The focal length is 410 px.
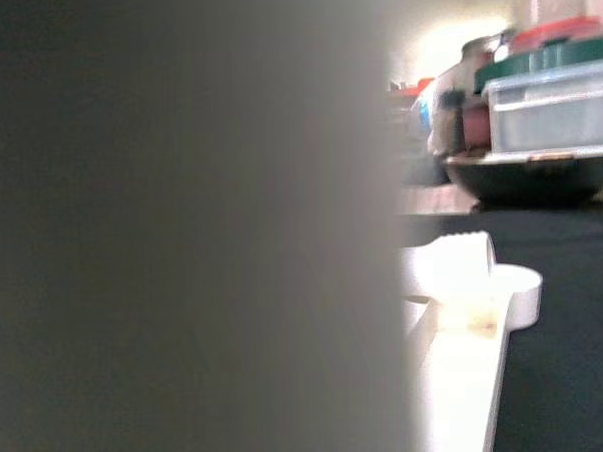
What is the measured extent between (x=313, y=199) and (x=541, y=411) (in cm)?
17.1

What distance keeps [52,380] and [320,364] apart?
4.5 cm

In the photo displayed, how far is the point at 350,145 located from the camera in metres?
0.043

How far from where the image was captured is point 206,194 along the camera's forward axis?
0.039m

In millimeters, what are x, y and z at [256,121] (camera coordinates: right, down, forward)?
(-4, -10, 40)

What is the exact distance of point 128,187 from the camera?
0.038 m

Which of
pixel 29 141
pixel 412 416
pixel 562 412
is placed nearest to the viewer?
pixel 29 141

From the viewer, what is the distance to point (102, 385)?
3.7 centimetres

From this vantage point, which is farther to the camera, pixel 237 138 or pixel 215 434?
pixel 215 434

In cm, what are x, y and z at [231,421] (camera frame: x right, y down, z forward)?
(-1.2, 3.4, 7.1)

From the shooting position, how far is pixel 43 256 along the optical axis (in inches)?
1.47

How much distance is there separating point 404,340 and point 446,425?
89 millimetres

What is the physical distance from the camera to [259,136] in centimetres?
4.0

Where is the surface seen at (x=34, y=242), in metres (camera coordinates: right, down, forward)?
(-0.025, 0.002, 0.037)

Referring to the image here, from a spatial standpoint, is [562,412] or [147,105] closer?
[147,105]

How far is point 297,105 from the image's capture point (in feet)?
0.132

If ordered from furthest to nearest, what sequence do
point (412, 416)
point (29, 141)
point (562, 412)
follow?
point (562, 412), point (412, 416), point (29, 141)

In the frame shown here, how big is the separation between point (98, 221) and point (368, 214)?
2.7 cm

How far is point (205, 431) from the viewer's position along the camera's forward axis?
0.230 feet

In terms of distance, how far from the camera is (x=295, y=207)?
0.040 meters

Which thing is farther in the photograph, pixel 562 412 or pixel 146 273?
pixel 562 412

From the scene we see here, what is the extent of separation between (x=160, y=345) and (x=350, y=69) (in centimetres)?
3.4
